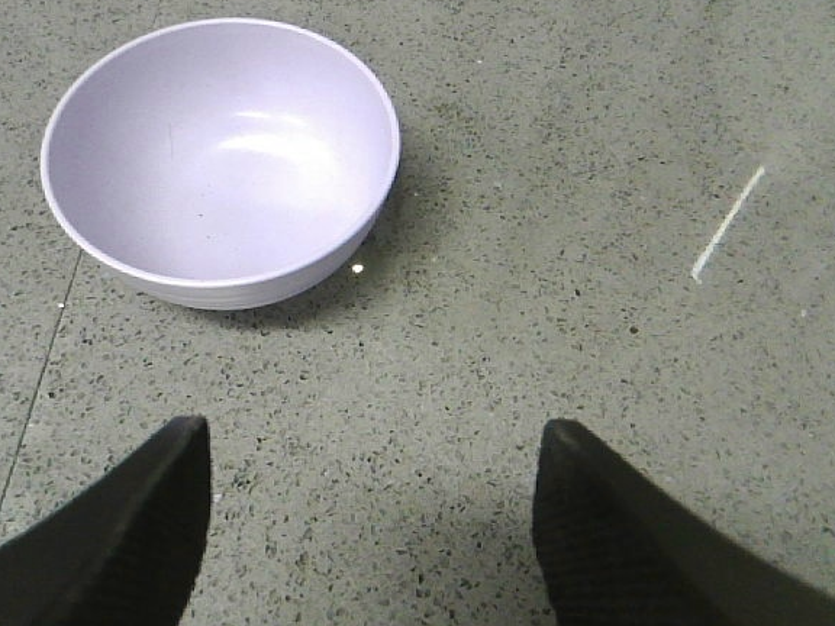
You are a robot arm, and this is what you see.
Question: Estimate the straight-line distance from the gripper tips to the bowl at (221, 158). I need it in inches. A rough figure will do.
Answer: ~9 inches

